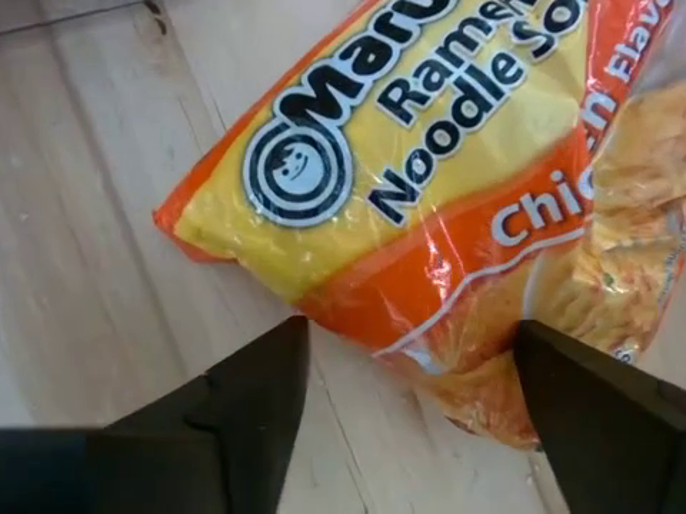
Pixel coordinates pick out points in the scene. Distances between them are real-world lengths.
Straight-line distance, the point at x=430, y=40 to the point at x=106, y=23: 8.0 centimetres.
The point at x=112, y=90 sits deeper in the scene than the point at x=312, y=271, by 2.4 centimetres.
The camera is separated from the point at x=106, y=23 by 11.6 centimetres.
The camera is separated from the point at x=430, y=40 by 9.1 centimetres.
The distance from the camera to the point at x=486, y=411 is 10.3 centimetres.
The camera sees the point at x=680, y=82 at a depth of 9.5 centimetres.
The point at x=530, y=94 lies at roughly 8.6 centimetres from the camera.
